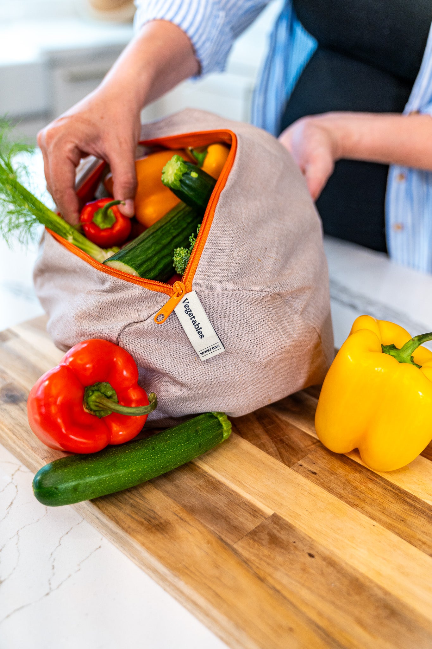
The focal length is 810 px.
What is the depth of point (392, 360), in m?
0.637
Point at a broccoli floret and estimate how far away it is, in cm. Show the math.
Pixel: (184, 254)
Endpoints: (175, 271), (200, 223)
Size in pixels = sqrt((200 - 175)^2 + (271 - 223)^2) = 54 px
Actual size: about 4.5 cm
Distance = focal length * actual size / size in pixels = 810 * 4.5 / 54 = 67.5 cm
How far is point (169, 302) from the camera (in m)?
0.633
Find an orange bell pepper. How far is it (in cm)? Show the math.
Pixel: (151, 187)
Endpoints: (144, 225), (158, 151)
Size in pixels = sqrt((158 - 144)^2 + (225 - 151)^2) = 75 px
Actual size: about 7.1 cm
Distance = focal length * actual size / size in pixels = 810 * 7.1 / 75 = 76.7 cm
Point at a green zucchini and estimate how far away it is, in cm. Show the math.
Pixel: (128, 463)
Endpoints: (35, 494), (229, 426)
Size in pixels = sqrt((229 - 35)^2 + (494 - 426)^2) = 206 px
Actual size: about 15.7 cm
Distance = focal length * actual size / size in pixels = 810 * 15.7 / 206 = 61.7 cm
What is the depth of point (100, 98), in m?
0.761
